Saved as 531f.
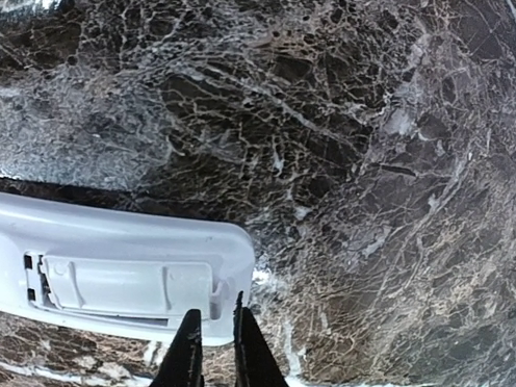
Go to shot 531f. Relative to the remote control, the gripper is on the right.
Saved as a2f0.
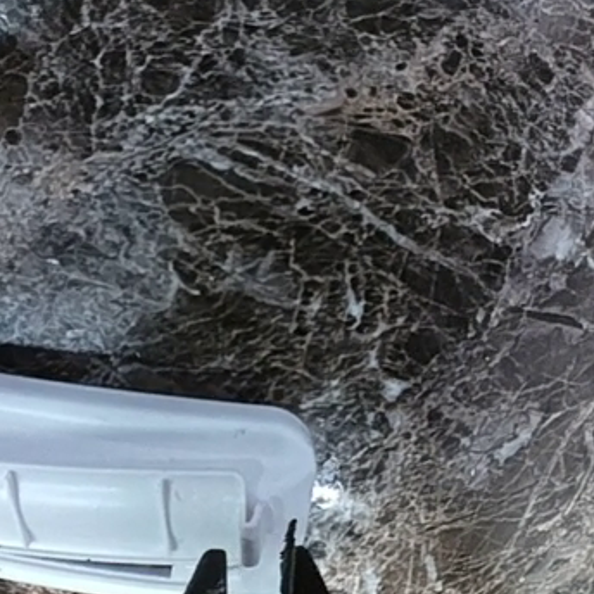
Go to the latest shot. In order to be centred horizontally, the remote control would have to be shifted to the right.
